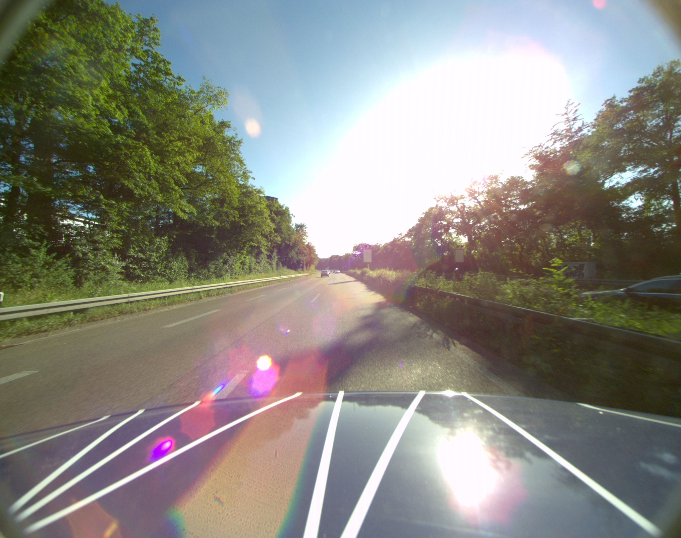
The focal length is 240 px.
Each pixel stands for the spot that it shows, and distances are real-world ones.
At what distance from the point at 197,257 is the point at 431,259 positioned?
154 ft

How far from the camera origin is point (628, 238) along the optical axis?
18.2 meters

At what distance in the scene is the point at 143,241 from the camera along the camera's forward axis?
48.9ft

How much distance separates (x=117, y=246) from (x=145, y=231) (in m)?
1.68

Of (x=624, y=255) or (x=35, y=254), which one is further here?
(x=624, y=255)

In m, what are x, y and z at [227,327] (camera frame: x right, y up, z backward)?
(-3.51, -1.71, -7.31)

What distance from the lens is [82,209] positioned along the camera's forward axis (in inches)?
556

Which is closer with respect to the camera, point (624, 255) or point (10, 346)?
point (10, 346)

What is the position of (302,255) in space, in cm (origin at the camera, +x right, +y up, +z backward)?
(-1096, 453, -6625)

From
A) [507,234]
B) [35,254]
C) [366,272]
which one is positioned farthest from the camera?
[366,272]

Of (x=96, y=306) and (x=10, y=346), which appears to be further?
(x=96, y=306)

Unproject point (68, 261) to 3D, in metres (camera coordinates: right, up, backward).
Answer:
(-12.03, 0.45, -10.53)

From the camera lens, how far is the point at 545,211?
20262 millimetres

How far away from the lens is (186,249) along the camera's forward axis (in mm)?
19112

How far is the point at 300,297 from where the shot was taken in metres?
14.6

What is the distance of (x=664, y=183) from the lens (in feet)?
38.5

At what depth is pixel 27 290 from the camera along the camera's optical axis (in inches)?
349

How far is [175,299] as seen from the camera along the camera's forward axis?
39.6 feet

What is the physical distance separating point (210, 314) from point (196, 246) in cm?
1543

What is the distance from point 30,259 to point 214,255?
13.9 meters

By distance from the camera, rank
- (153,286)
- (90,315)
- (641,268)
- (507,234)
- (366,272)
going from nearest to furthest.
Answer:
(90,315)
(153,286)
(641,268)
(507,234)
(366,272)

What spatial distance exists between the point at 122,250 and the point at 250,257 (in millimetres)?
18250

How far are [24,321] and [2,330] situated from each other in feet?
1.22
